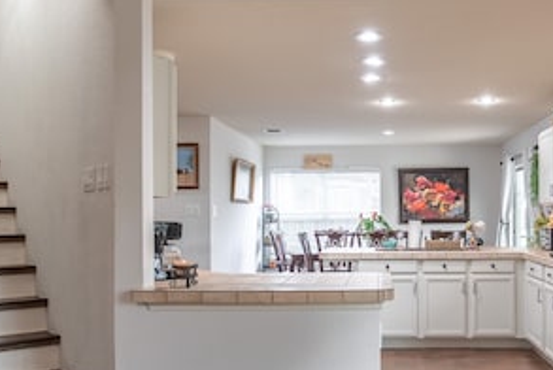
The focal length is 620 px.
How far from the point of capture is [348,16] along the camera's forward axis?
3425 millimetres

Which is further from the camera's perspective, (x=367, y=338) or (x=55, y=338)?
(x=55, y=338)

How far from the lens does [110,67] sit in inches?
116

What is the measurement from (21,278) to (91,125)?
121cm

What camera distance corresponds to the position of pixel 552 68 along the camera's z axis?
4425 millimetres

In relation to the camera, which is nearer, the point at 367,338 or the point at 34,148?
the point at 367,338

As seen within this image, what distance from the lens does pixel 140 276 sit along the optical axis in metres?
2.86

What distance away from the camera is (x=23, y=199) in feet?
13.5

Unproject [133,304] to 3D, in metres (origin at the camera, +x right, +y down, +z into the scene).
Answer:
(-0.61, 0.53, 2.85)

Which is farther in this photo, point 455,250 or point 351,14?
point 455,250

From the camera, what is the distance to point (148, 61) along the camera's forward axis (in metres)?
2.93

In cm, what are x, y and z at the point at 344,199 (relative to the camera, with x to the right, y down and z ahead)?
(114, 24, 1012)

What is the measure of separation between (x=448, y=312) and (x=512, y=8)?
2876mm

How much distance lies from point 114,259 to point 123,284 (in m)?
0.12

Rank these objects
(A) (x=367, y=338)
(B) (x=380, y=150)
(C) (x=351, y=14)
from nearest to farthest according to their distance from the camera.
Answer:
(A) (x=367, y=338) → (C) (x=351, y=14) → (B) (x=380, y=150)

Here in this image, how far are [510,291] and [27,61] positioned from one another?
3.96 meters

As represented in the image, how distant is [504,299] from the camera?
16.7ft

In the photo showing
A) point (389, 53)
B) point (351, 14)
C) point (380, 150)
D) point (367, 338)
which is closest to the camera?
point (367, 338)

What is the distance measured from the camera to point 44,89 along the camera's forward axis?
12.5ft

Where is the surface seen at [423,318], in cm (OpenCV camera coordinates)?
(128, 115, 522)

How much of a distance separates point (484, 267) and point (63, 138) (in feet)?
11.3

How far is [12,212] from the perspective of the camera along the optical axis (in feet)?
13.9

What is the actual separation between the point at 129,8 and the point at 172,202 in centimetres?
447
